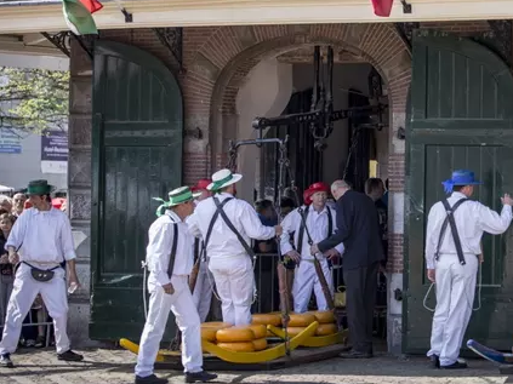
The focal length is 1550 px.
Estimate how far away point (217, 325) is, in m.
15.70
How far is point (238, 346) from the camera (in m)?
15.40
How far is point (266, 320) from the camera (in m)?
16.61
